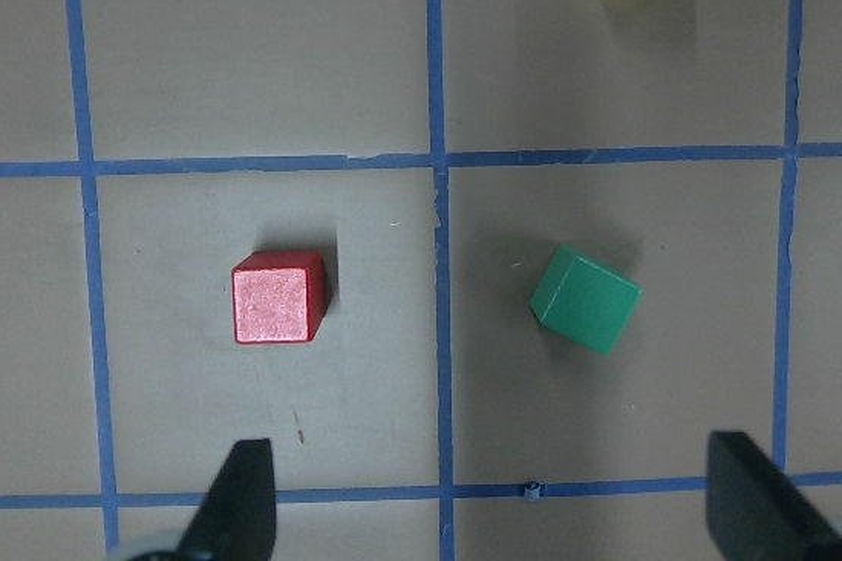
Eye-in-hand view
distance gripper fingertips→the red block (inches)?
11.8in

